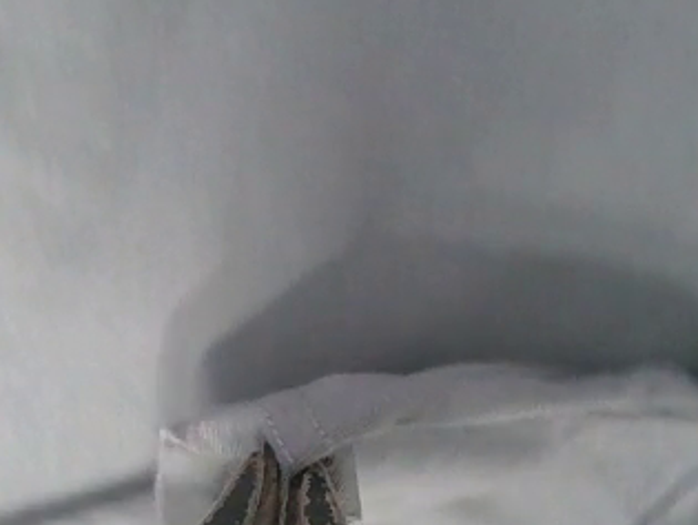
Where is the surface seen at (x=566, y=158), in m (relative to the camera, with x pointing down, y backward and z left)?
(-0.017, -0.153, -0.037)

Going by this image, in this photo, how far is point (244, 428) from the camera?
0.17 m

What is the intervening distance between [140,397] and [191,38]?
7.6cm

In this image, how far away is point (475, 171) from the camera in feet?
0.51

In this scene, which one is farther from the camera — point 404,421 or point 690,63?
point 404,421

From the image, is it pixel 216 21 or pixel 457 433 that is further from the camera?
pixel 457 433

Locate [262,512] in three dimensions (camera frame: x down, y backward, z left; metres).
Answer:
(0.033, -0.110, 0.011)

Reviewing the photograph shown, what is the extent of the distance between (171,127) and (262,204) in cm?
2.1

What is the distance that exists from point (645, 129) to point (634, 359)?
4.7 cm

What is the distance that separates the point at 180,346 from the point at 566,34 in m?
0.09

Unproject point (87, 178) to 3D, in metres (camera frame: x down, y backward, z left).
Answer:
(-0.015, -0.159, 0.047)

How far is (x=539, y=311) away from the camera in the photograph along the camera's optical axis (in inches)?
6.58

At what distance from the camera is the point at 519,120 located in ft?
0.49

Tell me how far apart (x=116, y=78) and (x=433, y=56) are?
0.05 meters

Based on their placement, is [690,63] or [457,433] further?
[457,433]

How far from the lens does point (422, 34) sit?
0.475 ft

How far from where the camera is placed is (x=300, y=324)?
0.17m

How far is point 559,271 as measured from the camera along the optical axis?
6.43 inches

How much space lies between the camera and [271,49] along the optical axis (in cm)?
14.7

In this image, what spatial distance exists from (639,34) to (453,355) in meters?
0.07

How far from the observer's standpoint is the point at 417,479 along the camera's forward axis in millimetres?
176
